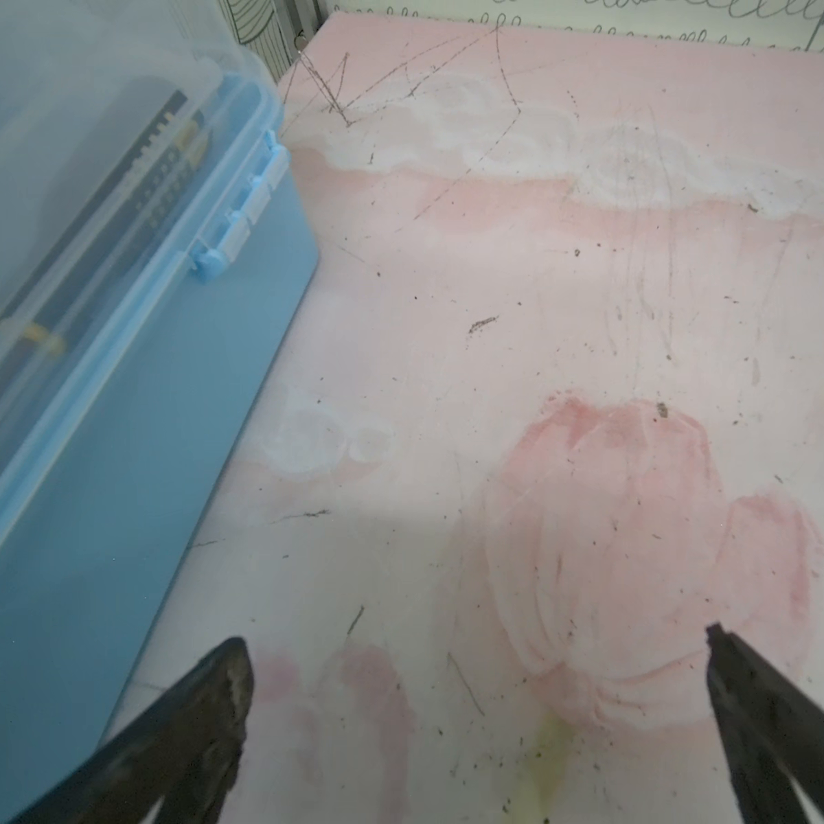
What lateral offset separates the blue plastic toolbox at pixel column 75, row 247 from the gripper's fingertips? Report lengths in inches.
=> 4.2 inches left, roughly.
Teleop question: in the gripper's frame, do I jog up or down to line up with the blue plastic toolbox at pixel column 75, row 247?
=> It's up.
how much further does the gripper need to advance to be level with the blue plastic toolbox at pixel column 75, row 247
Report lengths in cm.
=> The blue plastic toolbox at pixel column 75, row 247: 6.3 centimeters.
